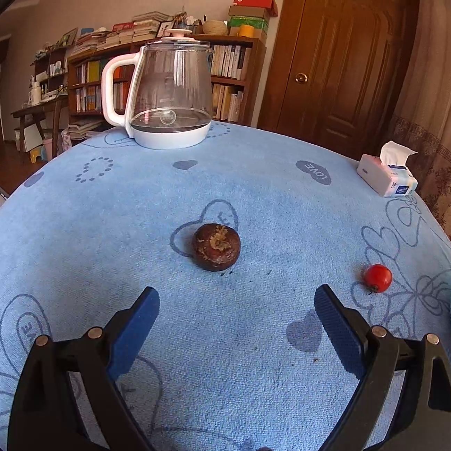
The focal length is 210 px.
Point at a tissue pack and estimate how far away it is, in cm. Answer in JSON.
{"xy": [386, 172], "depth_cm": 31.6}
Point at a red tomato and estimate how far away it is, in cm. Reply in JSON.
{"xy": [378, 278], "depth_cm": 16.7}
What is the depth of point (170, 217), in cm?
20.3
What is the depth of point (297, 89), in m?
1.058
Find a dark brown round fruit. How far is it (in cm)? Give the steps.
Pixel: (217, 245)
Edges: (216, 223), (216, 271)
Apparent span = 271 - 223 = 48 px
Real span ~ 4.0 cm
Depth = focal length * real span / apparent span = 210 * 4.0 / 48 = 17.5 cm
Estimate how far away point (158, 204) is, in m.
0.213
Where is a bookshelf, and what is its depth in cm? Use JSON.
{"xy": [249, 85], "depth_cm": 96.8}
